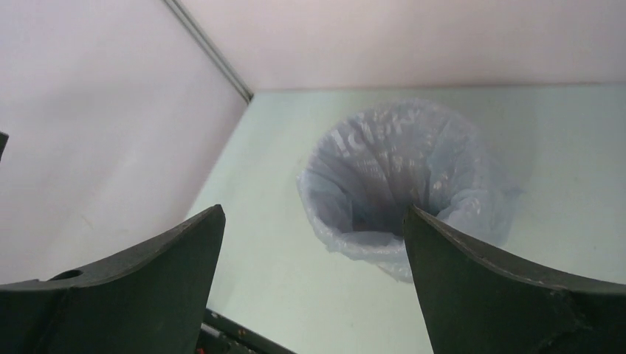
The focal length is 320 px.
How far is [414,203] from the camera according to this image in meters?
0.569

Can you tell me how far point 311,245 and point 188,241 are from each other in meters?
0.652

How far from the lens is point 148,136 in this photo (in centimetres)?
89.7

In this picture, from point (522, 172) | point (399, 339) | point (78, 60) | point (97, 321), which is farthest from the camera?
point (78, 60)

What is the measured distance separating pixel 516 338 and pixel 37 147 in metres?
0.907

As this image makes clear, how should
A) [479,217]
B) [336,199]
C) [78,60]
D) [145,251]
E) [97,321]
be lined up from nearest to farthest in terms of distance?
[97,321] → [145,251] → [479,217] → [336,199] → [78,60]

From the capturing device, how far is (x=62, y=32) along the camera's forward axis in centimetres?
69.9

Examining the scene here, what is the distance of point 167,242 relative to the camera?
0.098 m

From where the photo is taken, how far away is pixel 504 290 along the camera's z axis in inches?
2.78

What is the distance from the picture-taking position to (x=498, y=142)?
0.686 meters

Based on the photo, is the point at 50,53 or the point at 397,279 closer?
the point at 397,279

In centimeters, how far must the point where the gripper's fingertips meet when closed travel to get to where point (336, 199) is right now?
35.0

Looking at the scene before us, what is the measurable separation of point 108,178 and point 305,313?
0.608 meters

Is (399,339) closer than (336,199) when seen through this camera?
No

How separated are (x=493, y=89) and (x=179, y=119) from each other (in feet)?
2.863

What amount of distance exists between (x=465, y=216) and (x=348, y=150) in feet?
0.734

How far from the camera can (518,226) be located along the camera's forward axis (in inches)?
23.04

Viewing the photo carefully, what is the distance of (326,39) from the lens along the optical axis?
32.66 inches

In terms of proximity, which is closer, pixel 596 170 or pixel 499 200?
pixel 499 200

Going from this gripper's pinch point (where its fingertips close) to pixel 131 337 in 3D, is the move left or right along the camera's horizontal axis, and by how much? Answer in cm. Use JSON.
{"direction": "left", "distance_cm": 4.2}

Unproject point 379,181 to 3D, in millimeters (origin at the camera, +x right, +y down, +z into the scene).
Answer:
(115, 7, 574)

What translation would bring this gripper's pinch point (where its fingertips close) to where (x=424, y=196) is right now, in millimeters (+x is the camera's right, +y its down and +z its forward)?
(189, 17, 397)

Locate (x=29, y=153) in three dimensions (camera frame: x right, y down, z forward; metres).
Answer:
(-0.617, -0.052, 0.679)

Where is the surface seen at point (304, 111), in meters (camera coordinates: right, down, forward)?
(-0.035, -0.205, 1.000)

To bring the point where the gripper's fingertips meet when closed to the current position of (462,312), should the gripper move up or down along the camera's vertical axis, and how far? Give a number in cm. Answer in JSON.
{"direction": "down", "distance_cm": 2.2}

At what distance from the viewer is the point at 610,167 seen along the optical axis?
1.880 feet

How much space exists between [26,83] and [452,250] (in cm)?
88.6
